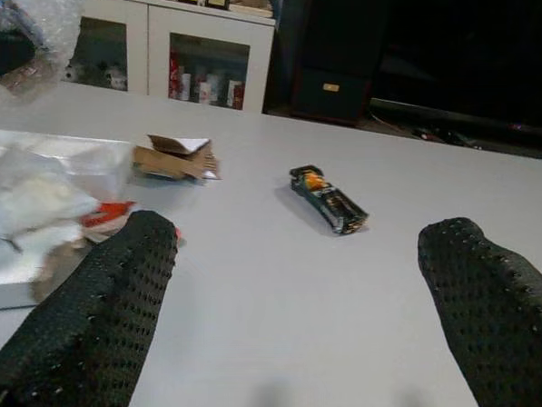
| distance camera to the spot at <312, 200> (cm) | 41 |
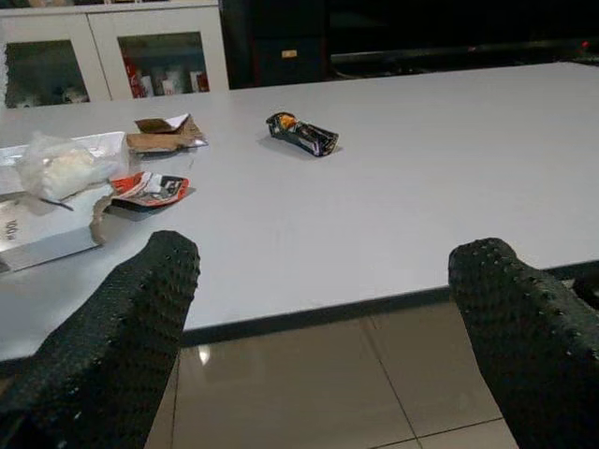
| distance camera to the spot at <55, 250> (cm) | 31 |
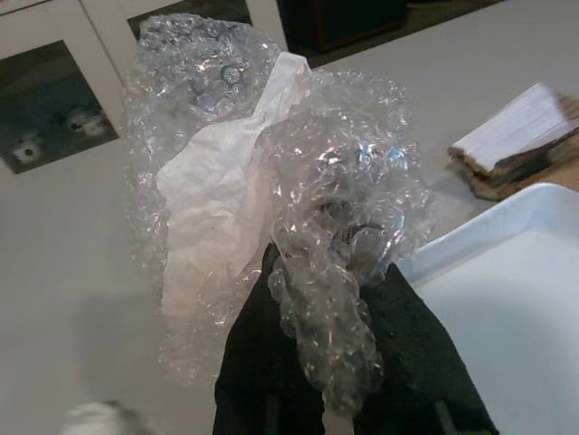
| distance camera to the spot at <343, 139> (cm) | 8 |
